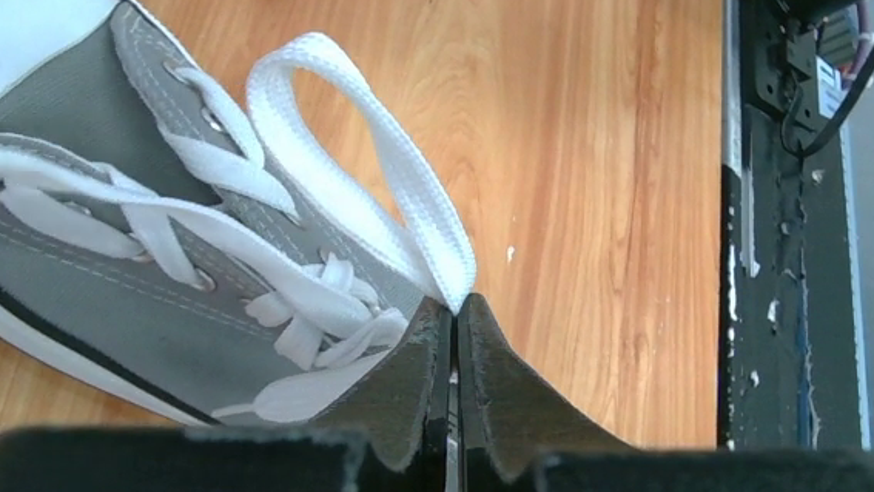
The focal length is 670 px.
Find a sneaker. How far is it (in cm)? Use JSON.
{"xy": [139, 224], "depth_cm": 15.7}
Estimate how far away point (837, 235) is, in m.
0.430
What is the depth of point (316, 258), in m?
0.168
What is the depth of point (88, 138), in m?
0.161
